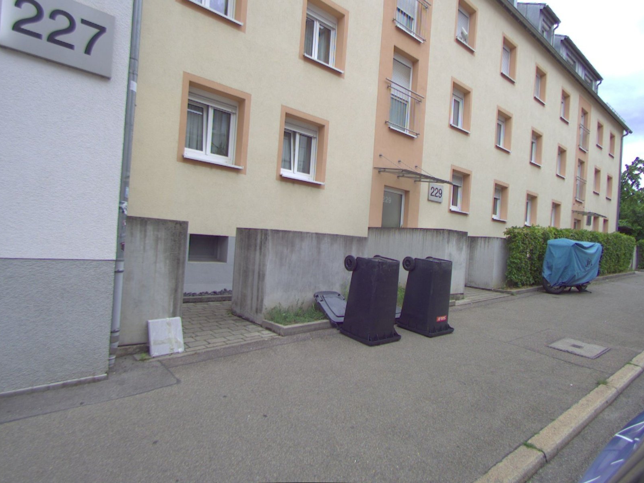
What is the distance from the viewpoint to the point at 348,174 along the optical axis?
9630 mm

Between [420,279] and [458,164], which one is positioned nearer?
[420,279]

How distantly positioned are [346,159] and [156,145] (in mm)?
4468

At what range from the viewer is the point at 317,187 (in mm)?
8984

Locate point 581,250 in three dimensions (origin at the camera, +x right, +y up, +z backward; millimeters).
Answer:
(6399, -222, -10134)

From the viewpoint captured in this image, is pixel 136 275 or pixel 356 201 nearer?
pixel 136 275

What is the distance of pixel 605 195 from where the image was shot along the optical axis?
24340 millimetres

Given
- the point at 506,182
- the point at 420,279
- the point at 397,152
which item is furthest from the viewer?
the point at 506,182

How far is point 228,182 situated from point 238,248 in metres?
2.07

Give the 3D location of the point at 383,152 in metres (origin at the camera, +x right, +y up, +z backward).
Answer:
(1.59, 2.23, -10.48)

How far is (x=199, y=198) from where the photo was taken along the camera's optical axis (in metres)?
7.10

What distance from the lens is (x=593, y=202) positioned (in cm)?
2279

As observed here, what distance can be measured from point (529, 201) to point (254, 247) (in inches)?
593

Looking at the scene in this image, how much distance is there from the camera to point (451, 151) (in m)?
12.6

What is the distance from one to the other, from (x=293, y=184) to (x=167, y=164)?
9.02 feet

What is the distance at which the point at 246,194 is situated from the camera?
25.4ft

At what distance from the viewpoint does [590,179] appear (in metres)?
22.2

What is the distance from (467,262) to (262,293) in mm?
4921

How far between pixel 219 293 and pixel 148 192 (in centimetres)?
208

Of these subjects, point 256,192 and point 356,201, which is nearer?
point 256,192

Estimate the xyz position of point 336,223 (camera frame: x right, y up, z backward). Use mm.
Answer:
(333, 393, -9424)

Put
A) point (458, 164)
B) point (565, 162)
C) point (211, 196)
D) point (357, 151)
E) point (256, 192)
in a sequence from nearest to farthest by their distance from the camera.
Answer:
1. point (211, 196)
2. point (256, 192)
3. point (357, 151)
4. point (458, 164)
5. point (565, 162)

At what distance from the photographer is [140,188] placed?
6.40 meters
